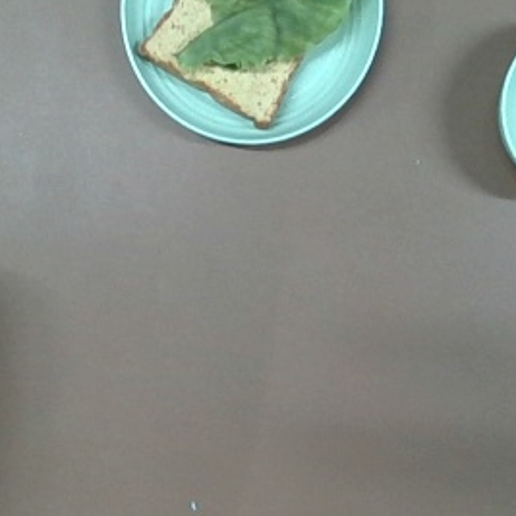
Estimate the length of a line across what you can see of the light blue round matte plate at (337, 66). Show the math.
Physical size: about 19.9 cm
Edges: (122, 8), (383, 8)
Apparent size = 383 - 122 = 261 px
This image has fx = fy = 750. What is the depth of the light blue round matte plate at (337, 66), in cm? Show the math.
Distance from the camera = focal length * physical size / apparent size = 750 * 19.9 / 261 = 57.2 cm
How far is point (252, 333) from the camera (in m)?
0.618
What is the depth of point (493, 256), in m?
0.602
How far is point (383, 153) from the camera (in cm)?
59.5
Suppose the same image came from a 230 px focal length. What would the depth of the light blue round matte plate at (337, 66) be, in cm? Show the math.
Distance from the camera = focal length * physical size / apparent size = 230 * 19.9 / 261 = 17.5 cm
